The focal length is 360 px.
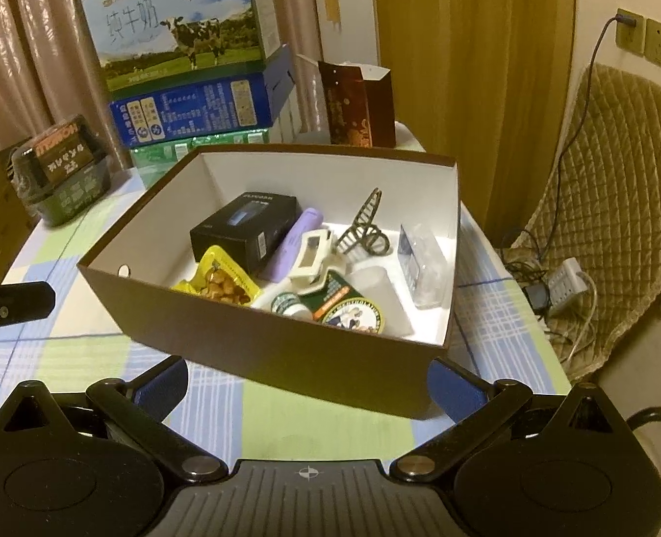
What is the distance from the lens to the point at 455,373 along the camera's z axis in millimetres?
108

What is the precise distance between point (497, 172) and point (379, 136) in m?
0.34

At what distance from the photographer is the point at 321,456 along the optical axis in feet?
0.92

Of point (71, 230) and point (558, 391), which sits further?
point (71, 230)

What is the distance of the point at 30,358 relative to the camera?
367 mm

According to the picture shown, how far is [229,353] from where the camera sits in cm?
30.9

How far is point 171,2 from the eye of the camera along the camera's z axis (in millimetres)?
377

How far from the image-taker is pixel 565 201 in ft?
2.41

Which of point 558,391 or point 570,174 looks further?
point 570,174

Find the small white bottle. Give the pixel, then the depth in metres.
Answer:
(292, 304), 0.355 metres

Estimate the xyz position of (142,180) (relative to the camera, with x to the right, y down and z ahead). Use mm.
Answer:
(-347, -166, 607)

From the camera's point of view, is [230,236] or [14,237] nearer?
[230,236]

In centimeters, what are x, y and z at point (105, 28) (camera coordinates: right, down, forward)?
(-33.8, -37.4, 39.7)

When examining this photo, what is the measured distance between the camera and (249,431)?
0.30 meters

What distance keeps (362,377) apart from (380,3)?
606 millimetres

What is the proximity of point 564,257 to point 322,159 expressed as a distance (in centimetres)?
68.7

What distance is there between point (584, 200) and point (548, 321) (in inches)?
11.17

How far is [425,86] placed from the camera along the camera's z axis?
0.63 m
